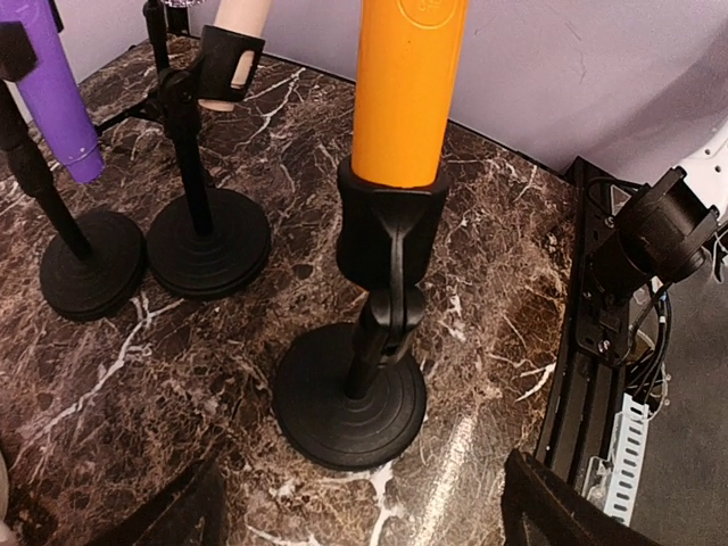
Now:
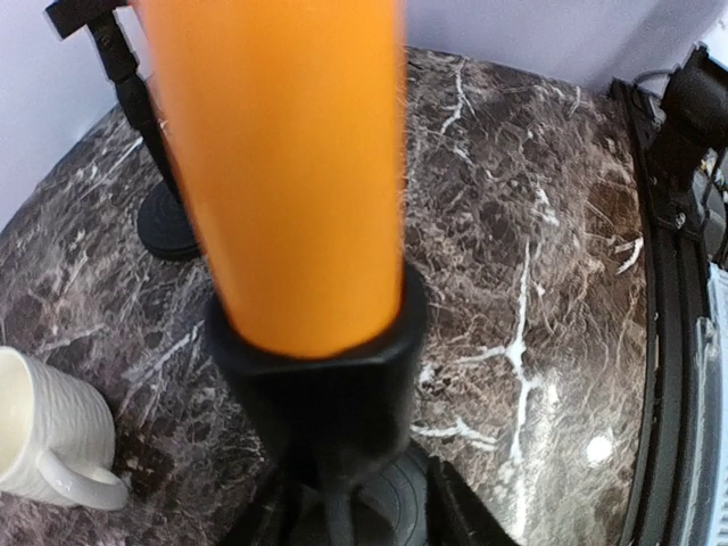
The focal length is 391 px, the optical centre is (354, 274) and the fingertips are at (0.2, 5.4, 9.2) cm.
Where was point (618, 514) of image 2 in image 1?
out of view
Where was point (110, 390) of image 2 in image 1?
[6, 441]
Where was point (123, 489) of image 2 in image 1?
[13, 544]
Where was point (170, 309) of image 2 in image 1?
[61, 373]
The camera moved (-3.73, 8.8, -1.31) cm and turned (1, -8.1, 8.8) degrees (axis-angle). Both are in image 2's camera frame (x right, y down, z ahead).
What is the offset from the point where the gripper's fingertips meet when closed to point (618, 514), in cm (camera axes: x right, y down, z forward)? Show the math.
Match in image 1: out of view, so can't triangulate
Depth by eye ≈ 18.4 cm
Right of the camera ≈ 17.6 cm
Down from the camera ≈ 16.0 cm
From the fingertips = (right, down, depth) − fingertips = (17.6, 16.0, 18.4) − (0.2, 5.4, 9.2) = (17.4, 10.6, 9.2) cm
Would closing now pinch that exact spot? no
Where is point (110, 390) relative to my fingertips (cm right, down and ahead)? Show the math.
Match in image 1: (6, 441)
Lens distortion: too large to triangulate
Depth by eye ≈ 25.1 cm
Right of the camera ≈ -18.7 cm
Down from the camera ≈ 8.9 cm
From the fingertips = (right, down, depth) − fingertips = (-18.7, 8.9, 25.1) − (0.2, 5.4, 9.2) = (-18.9, 3.5, 15.9) cm
Would closing now pinch that exact spot? no
